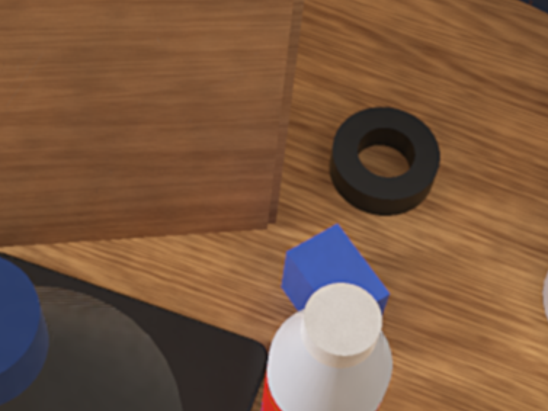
Q: Not the pixel distance, the real one: how far is the point at column 540, row 392 from the bottle located at column 323, row 385? Tell me briefly.
A: Somewhere around 17.5cm.
Q: What distance is there between the point at column 461, row 295 and the point at column 384, row 366? Tell me briefly.
A: 15.0cm
Q: What distance is there between the point at column 117, row 331 and the point at column 208, row 353? Tell me briefly.
A: Estimated: 26.1cm.
Q: Where along the depth axis is the bottle located at column 323, row 385, counting from the camera? Tell me briefly.
A: Estimated at 44.1cm.
Q: Measure the straight-line distance from the point at column 403, row 356 to the point at column 214, row 211. Tell me briefly.
A: Approximately 12.3cm.
Q: How far away from the viewer does the point at column 117, row 331 sit? Tell me briefly.
A: Around 30.3cm.
Q: What's the distance to the point at column 384, row 366 from the camera position? Answer in a sentence.
A: It's 45.5cm away.
Q: depth from camera for the point at column 403, row 356
Tell me briefly.
A: 57.4cm from the camera.
